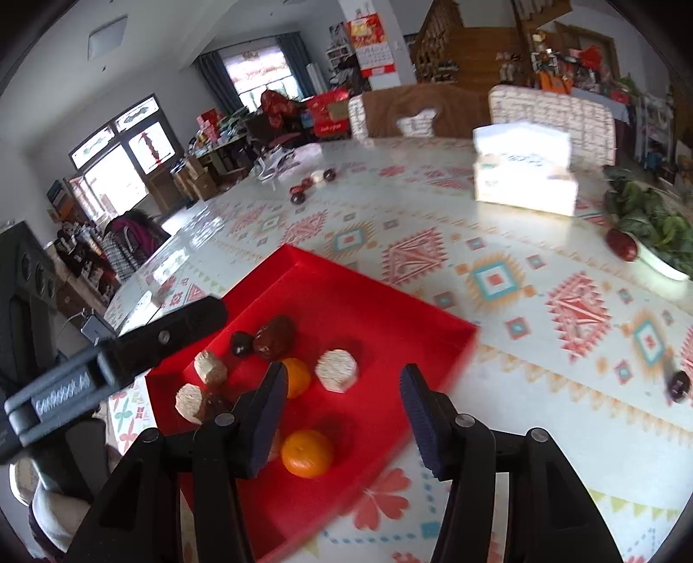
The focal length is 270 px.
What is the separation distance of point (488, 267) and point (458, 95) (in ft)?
2.315

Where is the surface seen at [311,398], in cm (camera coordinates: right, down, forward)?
(-2.5, 8.0, 20.2)

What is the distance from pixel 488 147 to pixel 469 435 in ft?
1.138

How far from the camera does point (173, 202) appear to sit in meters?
4.014

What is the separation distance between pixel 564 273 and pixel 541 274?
0.029 m

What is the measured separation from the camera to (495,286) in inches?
8.65

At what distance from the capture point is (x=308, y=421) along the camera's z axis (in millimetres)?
189

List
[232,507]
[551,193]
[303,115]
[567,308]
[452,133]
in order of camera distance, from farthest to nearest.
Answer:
[303,115] → [452,133] → [551,193] → [567,308] → [232,507]

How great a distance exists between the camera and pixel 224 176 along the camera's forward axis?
3.668m

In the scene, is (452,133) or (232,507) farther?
(452,133)

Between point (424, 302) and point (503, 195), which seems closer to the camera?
point (424, 302)

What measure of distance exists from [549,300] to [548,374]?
0.245ft

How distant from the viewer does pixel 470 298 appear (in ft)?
0.723

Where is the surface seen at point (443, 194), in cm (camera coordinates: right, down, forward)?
(14.8, -15.4, 34.9)

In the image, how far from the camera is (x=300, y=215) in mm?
432

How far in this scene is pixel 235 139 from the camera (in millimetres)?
2955

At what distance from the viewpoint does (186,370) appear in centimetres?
26.4

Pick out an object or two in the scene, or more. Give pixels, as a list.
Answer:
- loose date [622, 244]
- greens [650, 221]
